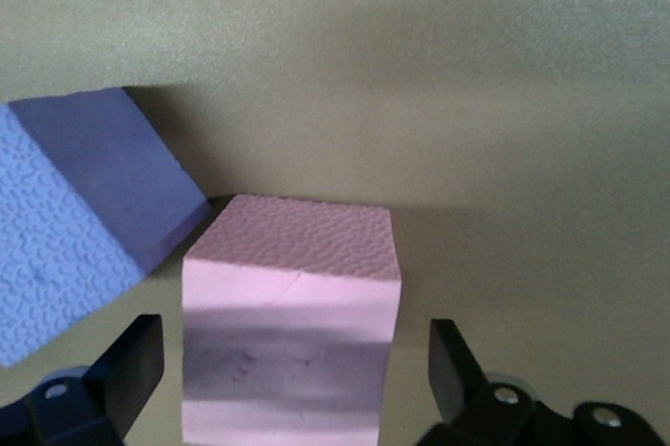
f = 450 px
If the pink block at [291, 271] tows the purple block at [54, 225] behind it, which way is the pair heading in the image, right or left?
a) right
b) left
a
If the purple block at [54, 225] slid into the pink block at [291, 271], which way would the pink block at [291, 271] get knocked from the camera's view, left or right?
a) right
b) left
a
